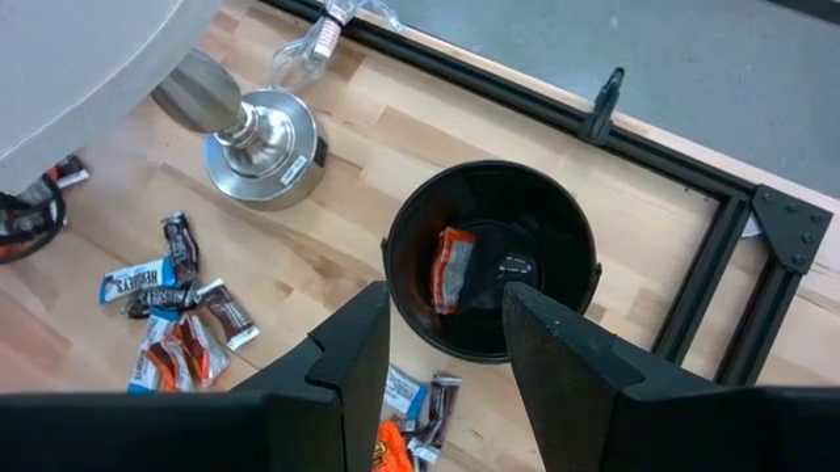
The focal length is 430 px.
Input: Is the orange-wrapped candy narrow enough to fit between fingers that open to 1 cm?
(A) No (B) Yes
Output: A
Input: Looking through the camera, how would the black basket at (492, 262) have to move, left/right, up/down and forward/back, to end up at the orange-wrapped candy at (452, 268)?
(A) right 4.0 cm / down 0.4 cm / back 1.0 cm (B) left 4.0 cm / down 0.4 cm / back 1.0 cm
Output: B
